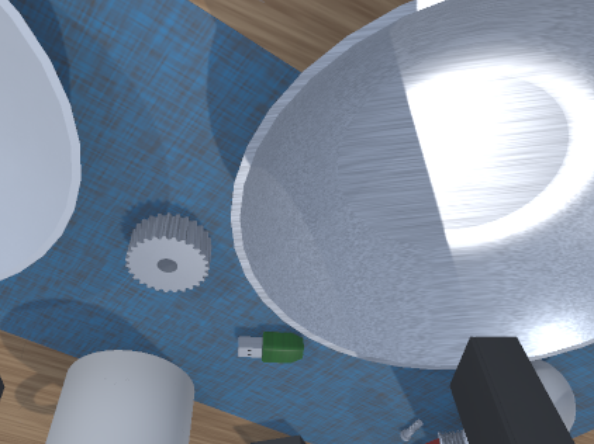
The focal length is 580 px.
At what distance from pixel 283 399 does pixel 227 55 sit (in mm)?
220

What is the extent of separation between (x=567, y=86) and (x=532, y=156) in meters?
0.029

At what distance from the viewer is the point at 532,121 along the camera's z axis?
20.5 cm

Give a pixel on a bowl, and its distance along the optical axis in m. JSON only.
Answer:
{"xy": [486, 169], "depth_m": 0.219}

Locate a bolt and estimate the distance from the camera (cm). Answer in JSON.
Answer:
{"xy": [410, 430], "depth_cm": 35.8}

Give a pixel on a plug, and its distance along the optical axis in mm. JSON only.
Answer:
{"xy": [272, 347], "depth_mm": 287}

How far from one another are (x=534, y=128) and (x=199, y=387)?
0.223 m

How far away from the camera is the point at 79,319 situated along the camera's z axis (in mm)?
285

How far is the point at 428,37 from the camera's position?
0.173 metres

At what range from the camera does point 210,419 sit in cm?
35.6

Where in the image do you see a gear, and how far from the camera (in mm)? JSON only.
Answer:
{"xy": [173, 245], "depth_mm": 230}

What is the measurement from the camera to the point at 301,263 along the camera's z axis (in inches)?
8.92

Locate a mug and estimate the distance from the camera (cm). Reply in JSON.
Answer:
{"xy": [116, 443], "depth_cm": 26.9}

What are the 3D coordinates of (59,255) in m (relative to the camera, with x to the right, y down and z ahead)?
(-0.106, 0.015, 0.252)

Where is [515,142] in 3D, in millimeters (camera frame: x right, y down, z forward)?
(77, -29, 211)

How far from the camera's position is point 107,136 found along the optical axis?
8.20 inches

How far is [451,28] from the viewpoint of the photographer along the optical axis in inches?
6.74

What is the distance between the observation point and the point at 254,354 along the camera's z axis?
29.2 cm
